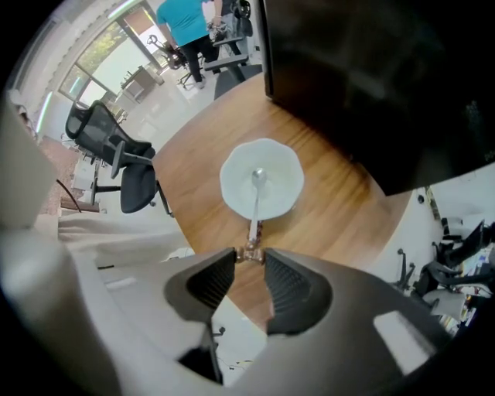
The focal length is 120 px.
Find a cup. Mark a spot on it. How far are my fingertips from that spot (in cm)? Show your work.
Where the fingertips would meet: pixel (242, 248), depth ≈ 10.7 cm
Cup: pixel (231, 182), depth ≈ 15.0 cm
Forward = object depth - fingertip depth = 15.0 - 10.7 = 4.3 cm
Right of the fingertips ≈ -1.6 cm
Down from the fingertips ≈ -6.7 cm
Total distance = sqrt(forward^2 + right^2 + down^2) = sqrt(4.3^2 + (-1.6)^2 + (-6.7)^2) = 8.1 cm
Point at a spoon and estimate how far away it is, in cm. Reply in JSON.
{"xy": [259, 177], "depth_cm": 14.6}
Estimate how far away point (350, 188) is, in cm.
18.5
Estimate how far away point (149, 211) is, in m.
1.217
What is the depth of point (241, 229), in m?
0.214
